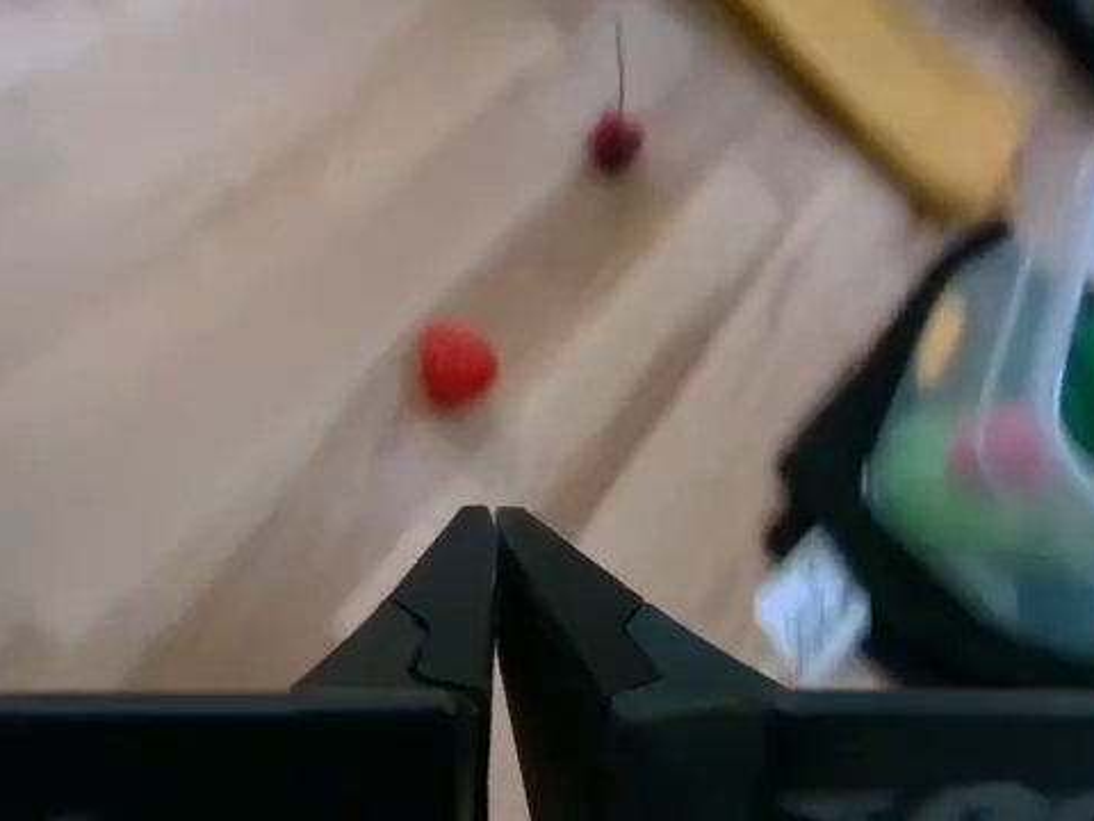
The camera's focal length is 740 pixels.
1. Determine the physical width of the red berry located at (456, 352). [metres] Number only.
0.024
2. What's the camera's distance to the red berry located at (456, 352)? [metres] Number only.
0.227
